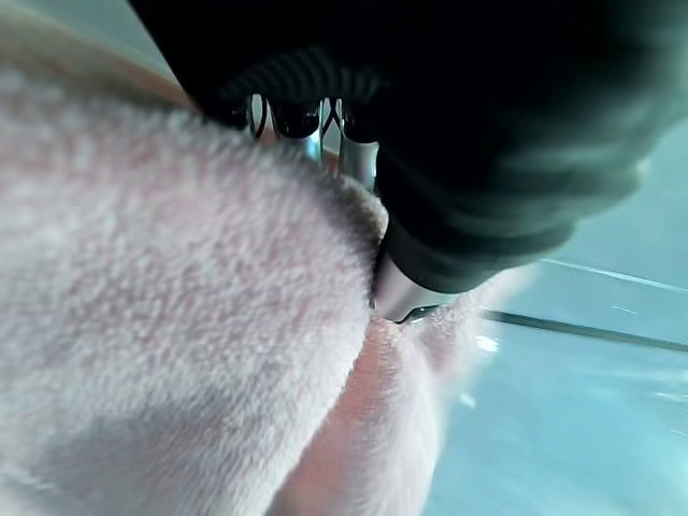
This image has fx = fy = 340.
(1) If you measured from the camera, would the spot at pixel (47, 384) or the spot at pixel (464, 251) be closer?
Solution: That's the spot at pixel (464, 251).
(2) How far are the spot at pixel (317, 226) and the spot at pixel (159, 114) from each other?
Solution: My estimate is 47 millimeters.
(3) In three-dimensional space, how far apart are the spot at pixel (47, 384) and the spot at pixel (436, 254)?
Solution: ~130 millimeters
(4) Less than 130 millimeters between the lens and the spot at pixel (85, 296)?
Solution: Yep
(5) Depth of the spot at pixel (214, 254) from the viewer?
Solution: That's 95 millimeters.
(6) Find the distance between the spot at pixel (317, 226) and the camera.
Solution: Approximately 95 millimeters.
(7) So how far away from us is the spot at pixel (436, 254) in this picture?
Solution: It's roughly 72 millimeters from the lens.
(8) Estimate how far from the lens the spot at pixel (159, 114) is.
Solution: About 82 millimeters from the camera.
